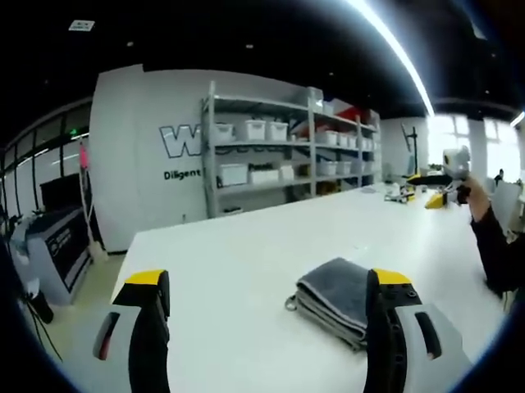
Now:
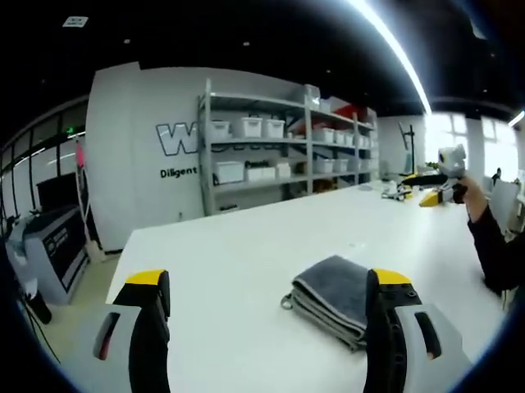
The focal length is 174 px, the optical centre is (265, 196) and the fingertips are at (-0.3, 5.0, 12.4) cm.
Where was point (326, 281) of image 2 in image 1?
[329, 283]
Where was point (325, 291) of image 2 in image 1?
[328, 293]
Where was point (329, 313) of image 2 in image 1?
[332, 315]
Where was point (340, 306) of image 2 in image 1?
[344, 307]
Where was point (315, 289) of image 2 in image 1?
[319, 291]
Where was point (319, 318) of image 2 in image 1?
[323, 320]
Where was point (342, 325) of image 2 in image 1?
[345, 326]
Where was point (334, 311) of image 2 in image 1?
[337, 312]
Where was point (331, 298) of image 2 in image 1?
[335, 299]
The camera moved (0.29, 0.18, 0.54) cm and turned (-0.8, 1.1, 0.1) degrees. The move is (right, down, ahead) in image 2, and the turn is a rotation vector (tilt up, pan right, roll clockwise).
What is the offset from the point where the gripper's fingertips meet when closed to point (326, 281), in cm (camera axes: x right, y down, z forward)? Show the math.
Match in image 1: (329, 283)
Lens distortion: too large to triangulate
Estimated depth ≈ 28.2 cm
Right of the camera ≈ 11.3 cm
Down from the camera ≈ 15.8 cm
From the fingertips = (right, down, depth) - fingertips = (11.3, 15.8, 28.2) - (-0.3, 5.0, 12.4) = (11.6, 10.8, 15.8) cm
Between the fingers? no
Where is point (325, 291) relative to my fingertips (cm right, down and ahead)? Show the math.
Match in image 1: (328, 293)
Lens distortion: too large to triangulate
Estimated depth ≈ 25.7 cm
Right of the camera ≈ 10.4 cm
Down from the camera ≈ 16.7 cm
From the fingertips = (right, down, depth) - fingertips = (10.4, 16.7, 25.7) - (-0.3, 5.0, 12.4) = (10.7, 11.7, 13.3) cm
Between the fingers? no
